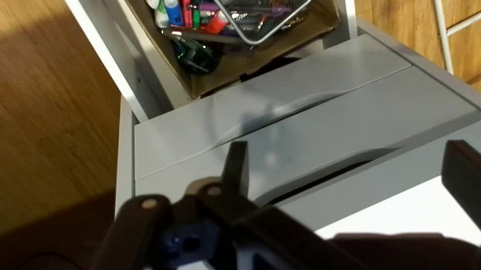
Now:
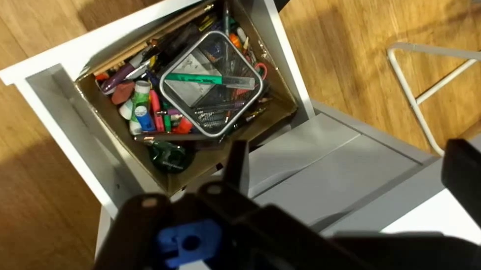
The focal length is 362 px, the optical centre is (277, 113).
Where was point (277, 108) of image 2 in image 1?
[316, 20]
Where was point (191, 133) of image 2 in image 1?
[221, 35]
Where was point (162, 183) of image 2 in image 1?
[186, 83]
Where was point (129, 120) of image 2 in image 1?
[155, 10]
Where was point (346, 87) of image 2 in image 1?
[378, 5]
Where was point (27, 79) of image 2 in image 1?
out of view
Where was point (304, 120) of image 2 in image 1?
[344, 39]
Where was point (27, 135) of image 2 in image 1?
[36, 7]
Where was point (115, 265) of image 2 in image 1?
on the gripper
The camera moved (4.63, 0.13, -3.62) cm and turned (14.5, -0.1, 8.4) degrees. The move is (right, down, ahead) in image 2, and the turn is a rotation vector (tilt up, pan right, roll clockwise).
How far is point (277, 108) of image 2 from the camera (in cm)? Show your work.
In image 1: (316, 20)
Lens distortion: small
Without the rotation = (316, 20) rotated by (-14.5, 0.1, -8.4) degrees = (308, 109)
Shift in x = 308 - 277 = 31 px
Pixels from centre = 308 - 277 = 31 px
Depth = (focal length * move right - pixels from centre * move ahead) / shift = (362 * 4.63 - 31 * (-3.62)) / 31 = (1676.06 - (-112.22)) / 31 = 1788.28 / 31 = 57.7 cm
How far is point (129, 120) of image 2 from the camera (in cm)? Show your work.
In image 1: (155, 10)
Lens distortion: small
Without the rotation = (155, 10) rotated by (-14.5, 0.1, -8.4) degrees = (153, 122)
Shift in x = 153 - 129 = 24 px
Pixels from centre = 153 - 277 = -124 px
Depth = (focal length * move right - pixels from centre * move ahead) / shift = (362 * 4.63 - (-124) * (-3.62)) / 24 = (1676.06 - 448.88) / 24 = 1227.18 / 24 = 51.1 cm
